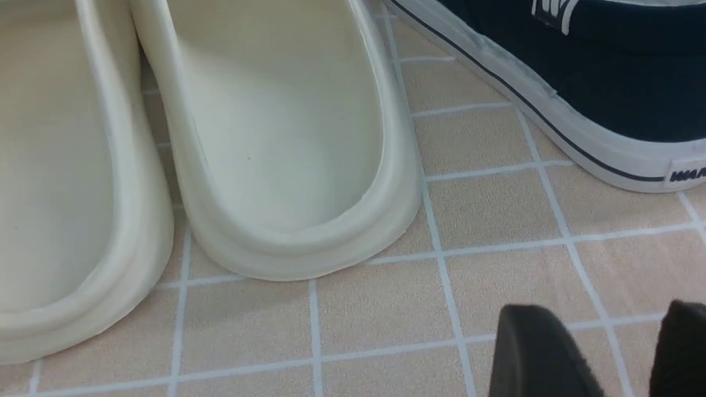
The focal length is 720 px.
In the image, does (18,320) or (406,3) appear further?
(406,3)

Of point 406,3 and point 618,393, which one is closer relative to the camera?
point 618,393

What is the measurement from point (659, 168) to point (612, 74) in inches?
2.14

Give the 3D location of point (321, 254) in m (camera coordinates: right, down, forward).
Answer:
(-0.014, 0.025, 0.318)

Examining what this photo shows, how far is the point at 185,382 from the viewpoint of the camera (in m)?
0.297

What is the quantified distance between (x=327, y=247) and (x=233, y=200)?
0.050m

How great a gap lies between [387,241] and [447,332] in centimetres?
5.0

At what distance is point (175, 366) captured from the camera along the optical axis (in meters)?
0.303

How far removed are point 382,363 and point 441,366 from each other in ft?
0.078

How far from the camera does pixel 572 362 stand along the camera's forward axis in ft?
0.320

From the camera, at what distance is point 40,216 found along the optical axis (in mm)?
341

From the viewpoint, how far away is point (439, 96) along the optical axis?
40.8 cm

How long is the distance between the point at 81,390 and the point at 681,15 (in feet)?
0.916

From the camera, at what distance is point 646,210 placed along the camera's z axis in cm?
34.3

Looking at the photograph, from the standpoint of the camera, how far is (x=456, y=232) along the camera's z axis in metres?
0.341

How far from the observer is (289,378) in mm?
296

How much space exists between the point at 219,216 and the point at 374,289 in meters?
0.075

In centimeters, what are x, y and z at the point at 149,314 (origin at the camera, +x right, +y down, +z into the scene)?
(-9.1, 5.2, 32.2)

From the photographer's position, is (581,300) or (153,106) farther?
(153,106)

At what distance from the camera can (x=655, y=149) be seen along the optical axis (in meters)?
0.327

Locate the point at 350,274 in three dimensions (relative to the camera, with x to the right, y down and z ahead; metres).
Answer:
(-0.001, 0.035, 0.329)
